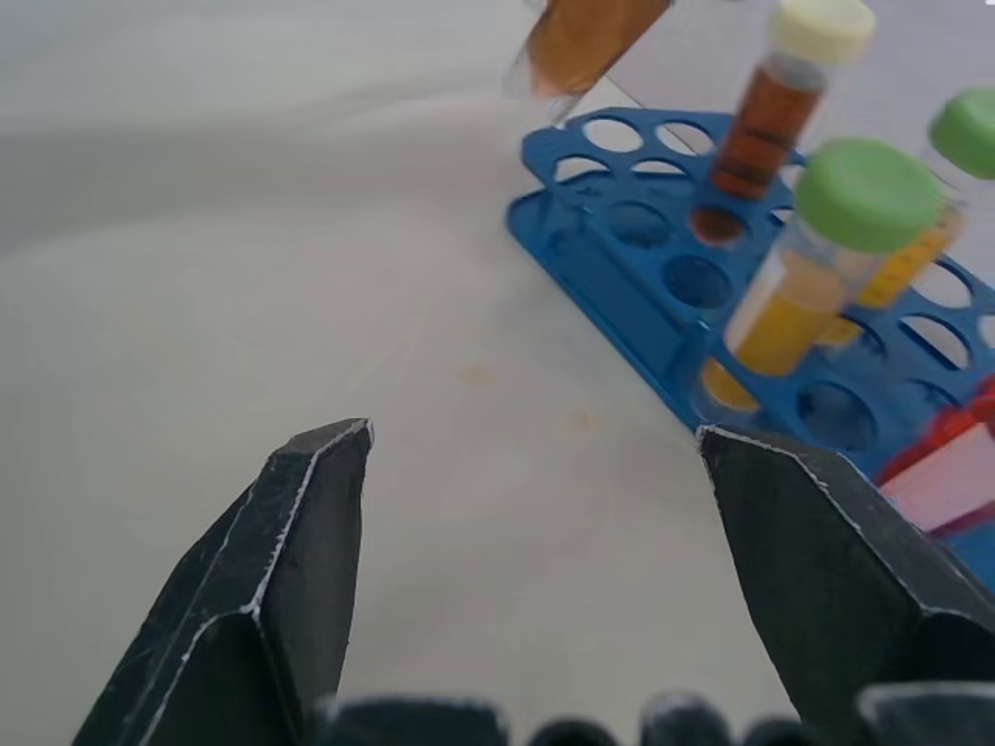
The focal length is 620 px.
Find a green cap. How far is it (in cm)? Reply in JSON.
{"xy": [868, 198], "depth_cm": 16.0}
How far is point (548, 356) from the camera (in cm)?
27.1
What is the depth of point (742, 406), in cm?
23.3
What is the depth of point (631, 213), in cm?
26.7
